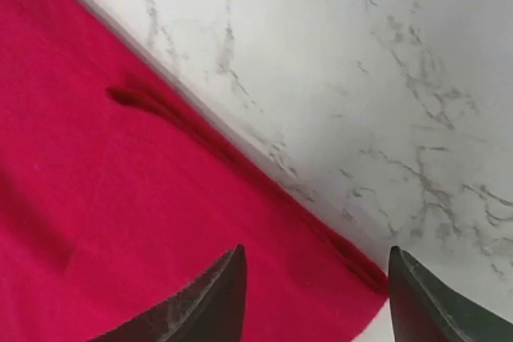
[INFO] sideways move to the cloth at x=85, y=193 (cm): left by 9.9
[INFO] range to the cloth (cm): 20.6
